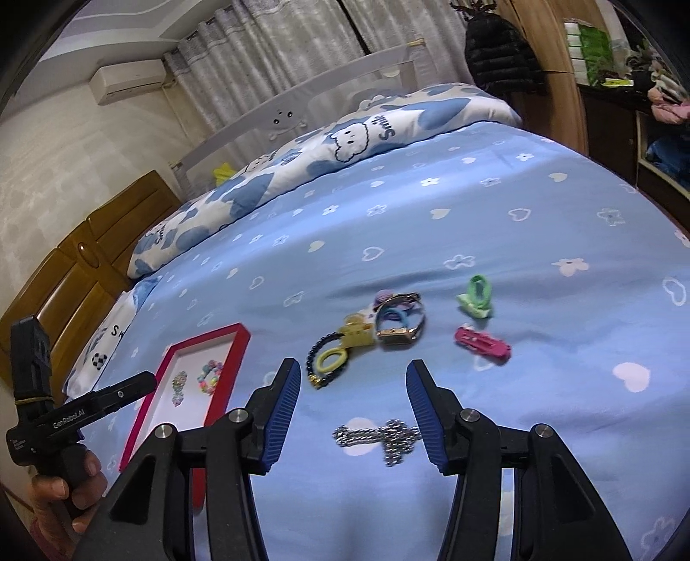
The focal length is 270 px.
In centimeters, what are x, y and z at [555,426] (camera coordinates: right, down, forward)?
(14.8, 9.4, 13.1)

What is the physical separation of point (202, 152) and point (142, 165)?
559mm

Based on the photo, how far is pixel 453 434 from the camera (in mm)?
69

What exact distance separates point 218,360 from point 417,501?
358 millimetres

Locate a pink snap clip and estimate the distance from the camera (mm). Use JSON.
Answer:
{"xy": [482, 344], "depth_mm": 220}

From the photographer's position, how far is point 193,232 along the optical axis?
105.0cm

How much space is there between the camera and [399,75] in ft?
3.553

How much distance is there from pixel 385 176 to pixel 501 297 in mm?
534

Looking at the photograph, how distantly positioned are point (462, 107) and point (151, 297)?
145.1cm

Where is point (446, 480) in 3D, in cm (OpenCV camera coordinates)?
(6.9, 13.3, 14.9)

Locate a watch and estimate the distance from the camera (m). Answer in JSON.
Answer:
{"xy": [399, 330], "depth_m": 0.265}

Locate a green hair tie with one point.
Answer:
(477, 296)

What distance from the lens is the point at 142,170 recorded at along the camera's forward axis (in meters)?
1.361

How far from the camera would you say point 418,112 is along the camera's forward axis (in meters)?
0.798

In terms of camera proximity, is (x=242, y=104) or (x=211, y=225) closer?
(x=211, y=225)

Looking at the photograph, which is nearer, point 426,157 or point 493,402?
point 493,402

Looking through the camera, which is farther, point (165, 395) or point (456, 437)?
point (165, 395)

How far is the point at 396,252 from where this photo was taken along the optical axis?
39.7cm

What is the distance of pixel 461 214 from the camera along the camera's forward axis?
39.9cm

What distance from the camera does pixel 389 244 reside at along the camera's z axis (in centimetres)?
42.1

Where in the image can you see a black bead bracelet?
[312,354]
